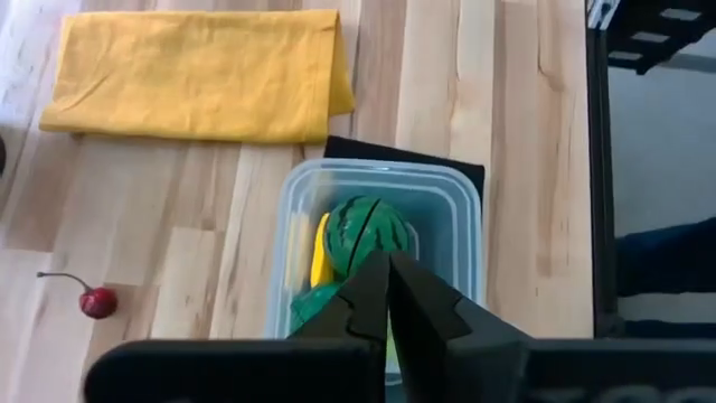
<question>I want to know how far the surface at (301, 333) is from the camera.
A. 6.0cm
B. 3.3cm</question>
<answer>A. 6.0cm</answer>
<question>Taking depth into account, what's the distance between the striped melon at pixel (366, 231) and the surface at (301, 333)?
A. 8.1cm
B. 17.9cm</question>
<answer>B. 17.9cm</answer>
<question>Okay, the surface at (238, 146) versus the striped melon at pixel (366, 231): which one's closer to the camera?
A. the surface at (238, 146)
B. the striped melon at pixel (366, 231)</question>
<answer>B. the striped melon at pixel (366, 231)</answer>
<question>What distance is the surface at (88, 27) from the camera at?
A. 31.0cm
B. 17.7cm</question>
<answer>A. 31.0cm</answer>
